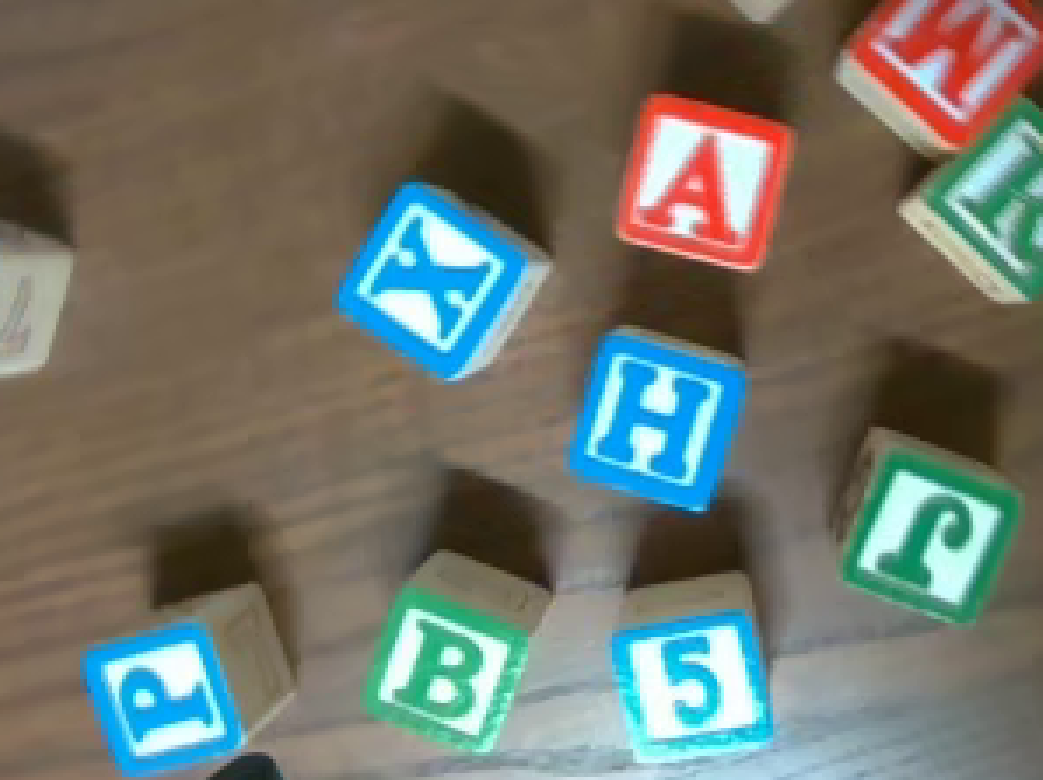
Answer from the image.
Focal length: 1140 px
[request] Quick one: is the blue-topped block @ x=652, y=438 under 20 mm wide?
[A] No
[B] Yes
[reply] A
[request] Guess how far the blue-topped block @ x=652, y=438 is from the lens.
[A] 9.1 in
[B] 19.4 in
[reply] A
